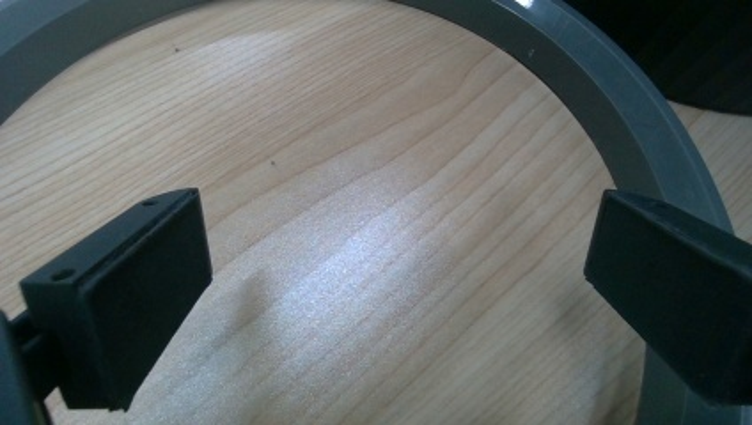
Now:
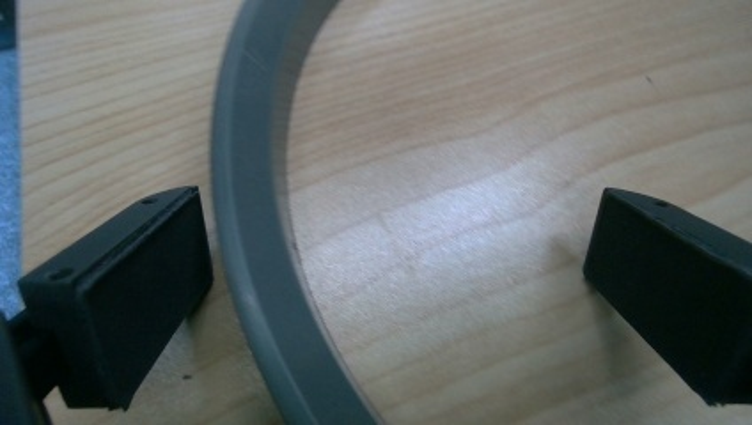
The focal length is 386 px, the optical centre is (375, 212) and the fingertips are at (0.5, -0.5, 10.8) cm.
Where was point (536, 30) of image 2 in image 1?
[171, 143]
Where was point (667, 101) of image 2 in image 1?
[289, 180]
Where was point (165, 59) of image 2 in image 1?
out of view
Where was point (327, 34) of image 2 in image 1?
out of view
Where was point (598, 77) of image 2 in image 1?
[227, 174]
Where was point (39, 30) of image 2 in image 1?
out of view
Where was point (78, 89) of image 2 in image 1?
out of view
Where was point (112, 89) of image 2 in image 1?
out of view
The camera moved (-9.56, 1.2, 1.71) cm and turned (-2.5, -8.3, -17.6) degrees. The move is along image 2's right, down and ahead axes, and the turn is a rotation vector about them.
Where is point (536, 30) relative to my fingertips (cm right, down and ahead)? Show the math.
Same point in image 1: (171, 143)
Lens distortion: small
With the camera's turn undone = (171, 143) rotated by (2.5, 8.3, 17.6) degrees = (266, 82)
Parallax in x = 266 - 536 = -270 px
Pixels from centre = 266 - 375 = -109 px
Depth = (focal length × move right - pixels from centre × move ahead) / parallax = (386 × (-9.56) - (-109) × 1.71) / (-270) = (-3690.16 - (-186.39)) / (-270) = -3503.77 / (-270) = 13.0 cm
Right of the camera = (x - centre x) × depth / focal length = (536 - 375) × 13.0 / 386 = 5.4 cm
Down from the camera = (y - centre y) × depth / focal length = (30 - 212) × 13.0 / 386 = -6.1 cm
Offset = (right, down, depth) - fingertips = (5.4, -6.1, 13.0) - (0.5, -0.5, 10.8) = (4.9, -5.6, 2.2) cm
Between the fingers? no
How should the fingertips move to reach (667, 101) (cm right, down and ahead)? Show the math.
Same point in image 1: (289, 180)
Lens distortion: small
With the camera's turn undone = (289, 180) rotated by (2.5, 8.3, 17.6) degrees = (361, 148)
Parallax in x = 361 - 667 = -306 px
Pixels from centre = 361 - 375 = -14 px
Depth = (focal length × move right - pixels from centre × move ahead) / parallax = (386 × (-9.56) - (-14) × 1.71) / (-306) = (-3690.16 - (-23.94)) / (-306) = -3666.22 / (-306) = 12.0 cm
Right of the camera = (x - centre x) × depth / focal length = (667 - 375) × 12.0 / 386 = 9.1 cm
Down from the camera = (y - centre y) × depth / focal length = (101 - 212) × 12.0 / 386 = -3.5 cm
Offset = (right, down, depth) - fingertips = (9.1, -3.5, 12.0) - (0.5, -0.5, 10.8) = (8.6, -3.0, 1.2) cm
Between the fingers? no
